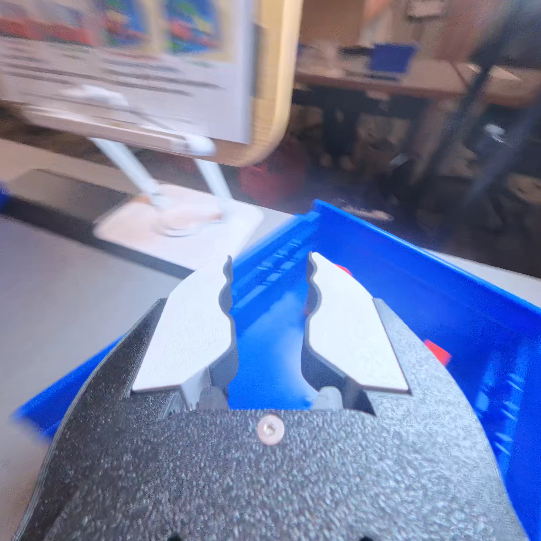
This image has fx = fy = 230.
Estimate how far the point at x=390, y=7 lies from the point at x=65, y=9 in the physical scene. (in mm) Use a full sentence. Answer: The estimated distance from the point at x=390, y=7 to the point at x=65, y=9 is 2536 mm.
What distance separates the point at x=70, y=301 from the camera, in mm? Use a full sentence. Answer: The point at x=70, y=301 has a depth from the camera of 279 mm.
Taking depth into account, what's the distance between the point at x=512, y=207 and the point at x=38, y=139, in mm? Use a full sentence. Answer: The point at x=512, y=207 and the point at x=38, y=139 sit about 4325 mm from each other.
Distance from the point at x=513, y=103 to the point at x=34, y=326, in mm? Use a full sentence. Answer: From the point at x=34, y=326 to the point at x=513, y=103 it is 1598 mm.
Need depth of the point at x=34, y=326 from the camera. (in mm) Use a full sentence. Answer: The image puts the point at x=34, y=326 at a depth of 257 mm.
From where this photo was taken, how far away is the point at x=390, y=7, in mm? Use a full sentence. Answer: The camera sees the point at x=390, y=7 at a depth of 1690 mm.
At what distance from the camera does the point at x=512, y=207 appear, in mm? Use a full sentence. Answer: Measured from the camera, the point at x=512, y=207 is 1697 mm away.
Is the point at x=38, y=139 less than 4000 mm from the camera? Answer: Yes.
